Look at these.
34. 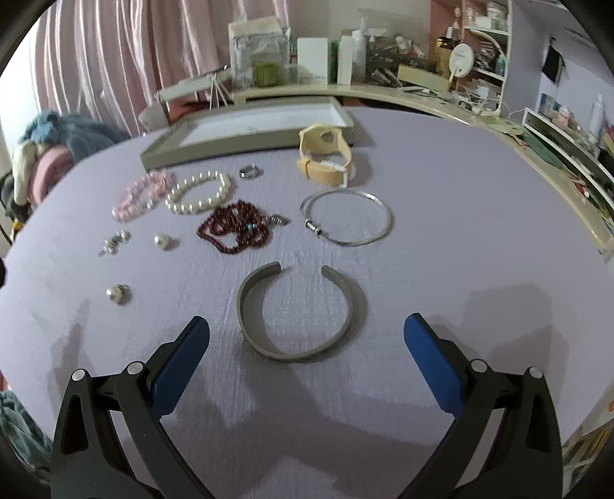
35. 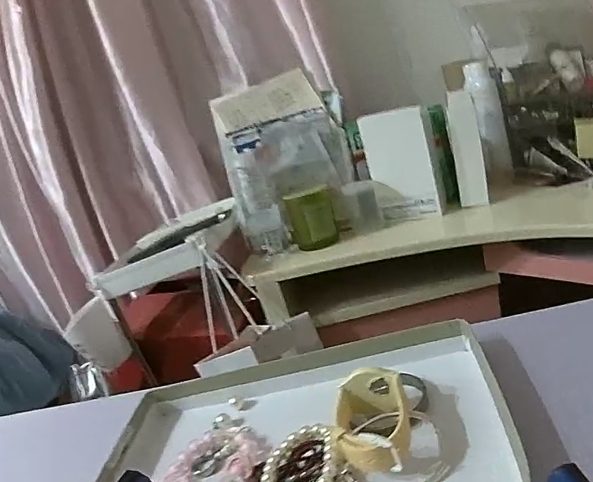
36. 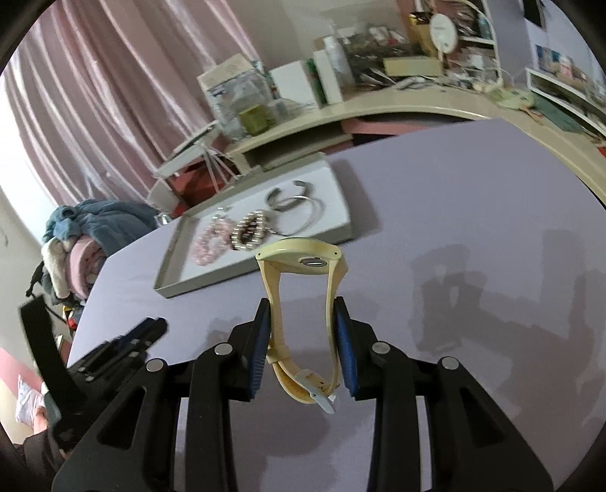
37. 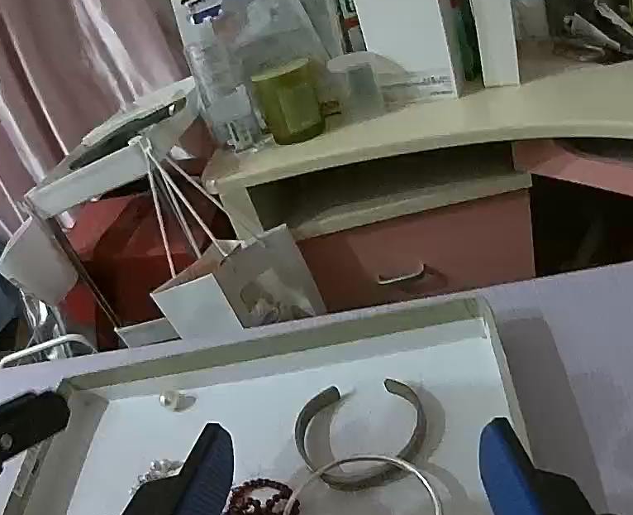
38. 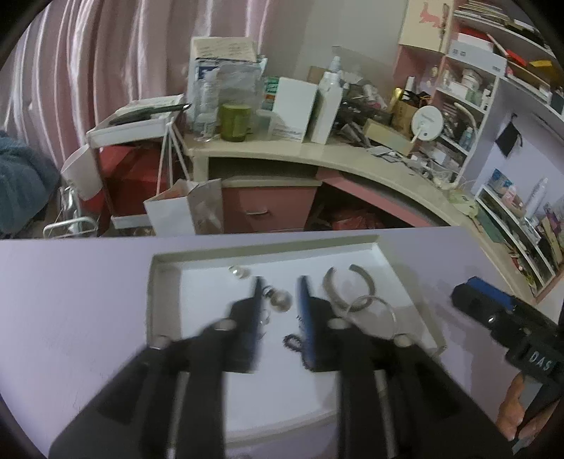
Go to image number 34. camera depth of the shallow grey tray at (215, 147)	0.263 meters
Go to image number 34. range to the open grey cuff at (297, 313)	0.135 meters
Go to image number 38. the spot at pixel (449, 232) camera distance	0.409 meters
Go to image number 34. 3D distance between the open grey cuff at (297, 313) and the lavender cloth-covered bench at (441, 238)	0.129 meters
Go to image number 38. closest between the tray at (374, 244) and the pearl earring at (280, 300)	the pearl earring
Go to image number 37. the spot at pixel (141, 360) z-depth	0.323 meters
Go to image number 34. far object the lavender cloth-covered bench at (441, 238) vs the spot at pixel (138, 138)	the spot at pixel (138, 138)
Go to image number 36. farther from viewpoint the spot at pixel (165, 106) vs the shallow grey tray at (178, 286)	the spot at pixel (165, 106)
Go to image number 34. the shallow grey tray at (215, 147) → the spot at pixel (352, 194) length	0.183 meters
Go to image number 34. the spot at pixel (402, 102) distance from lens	0.583 meters
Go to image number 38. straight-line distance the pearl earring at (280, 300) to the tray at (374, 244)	0.167 meters
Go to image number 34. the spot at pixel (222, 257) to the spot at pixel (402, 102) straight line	0.715 meters
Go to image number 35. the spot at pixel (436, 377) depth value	0.334 meters
